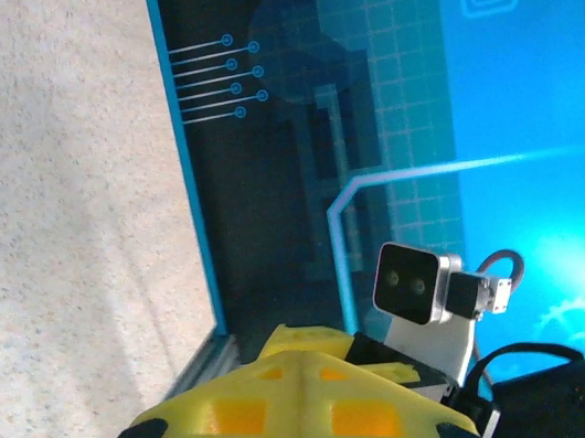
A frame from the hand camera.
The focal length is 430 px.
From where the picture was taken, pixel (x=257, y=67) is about 0.662 meters away.
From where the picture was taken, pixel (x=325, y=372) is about 0.080 meters away.
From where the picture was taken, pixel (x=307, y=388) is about 0.072 meters away.
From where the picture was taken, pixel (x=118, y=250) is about 0.448 meters away.
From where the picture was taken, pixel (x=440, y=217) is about 0.666 meters away.
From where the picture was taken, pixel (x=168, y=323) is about 0.528 meters away.
